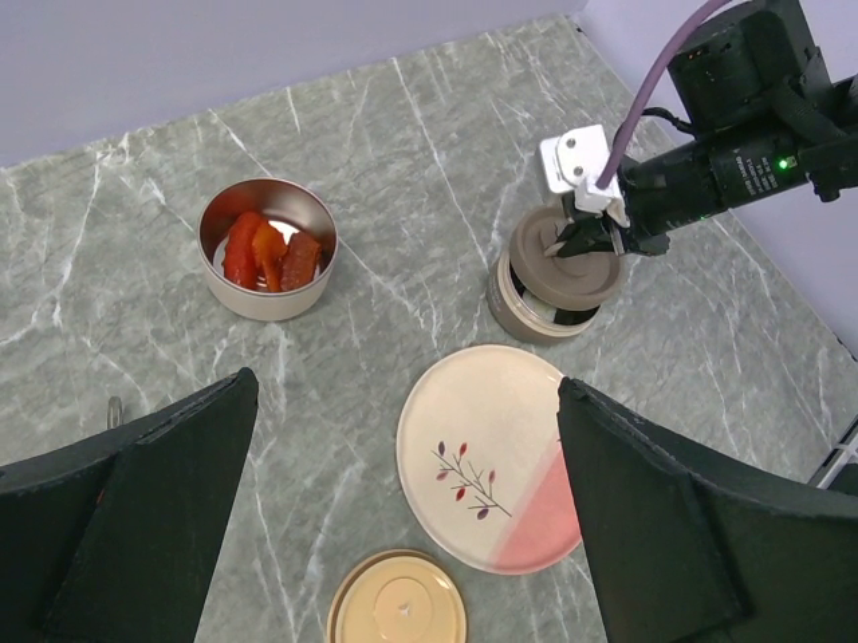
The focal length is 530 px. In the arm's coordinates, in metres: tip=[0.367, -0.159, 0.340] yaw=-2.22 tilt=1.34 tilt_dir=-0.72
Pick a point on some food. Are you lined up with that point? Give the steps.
Food: pixel (304, 251)
Going straight down, the gripper lands at: (307, 508)
Offset right in the picture ≈ -0.029 m
Offset up in the picture ≈ 0.220 m
Picture right, in the arm's axes = (cos(yaw), sin(yaw)) = (cos(-2.22), sin(-2.22)) = (-0.605, -0.797)
Picture up, in the arm's axes = (-sin(yaw), cos(yaw)) = (0.797, -0.605)
Move = offset right × picture right + offset up × picture up = -0.029 × (-0.605, -0.797) + 0.220 × (0.797, -0.605) = (0.193, -0.110) m
New position = tip + move = (0.367, -0.159) + (0.193, -0.110) = (0.560, -0.269) m
Distance to move = √(0.193² + (-0.110)²) = 0.222 m
Lined up (within 0.02 m)? 0.222 ≥ 0.02, so no
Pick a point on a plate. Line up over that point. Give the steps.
Plate: pixel (484, 478)
Going straight down, the gripper lands at: (307, 508)
Offset right in the picture ≈ 0.155 m
Offset up in the picture ≈ 0.031 m
Picture right, in the arm's axes = (cos(yaw), sin(yaw)) = (cos(-2.22), sin(-2.22)) = (-0.605, -0.797)
Picture up, in the arm's axes = (-sin(yaw), cos(yaw)) = (0.797, -0.605)
Move = offset right × picture right + offset up × picture up = 0.155 × (-0.605, -0.797) + 0.031 × (0.797, -0.605) = (-0.069, -0.142) m
New position = tip + move = (0.367, -0.159) + (-0.069, -0.142) = (0.298, -0.301) m
Distance to move = √((-0.069)² + (-0.142)²) = 0.158 m
Lined up to begin with (within 0.02 m)? 0.158 ≥ 0.02, so no
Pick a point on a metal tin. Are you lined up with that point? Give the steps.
Metal tin: pixel (290, 206)
Going straight down, the gripper lands at: (307, 508)
Offset right in the picture ≈ -0.047 m
Offset up in the picture ≈ 0.259 m
Picture right, in the arm's axes = (cos(yaw), sin(yaw)) = (cos(-2.22), sin(-2.22)) = (-0.605, -0.797)
Picture up, in the arm's axes = (-sin(yaw), cos(yaw)) = (0.797, -0.605)
Move = offset right × picture right + offset up × picture up = -0.047 × (-0.605, -0.797) + 0.259 × (0.797, -0.605) = (0.235, -0.119) m
New position = tip + move = (0.367, -0.159) + (0.235, -0.119) = (0.602, -0.278) m
Distance to move = √(0.235² + (-0.119)²) = 0.263 m
Lined up (within 0.02 m)? 0.263 ≥ 0.02, so no
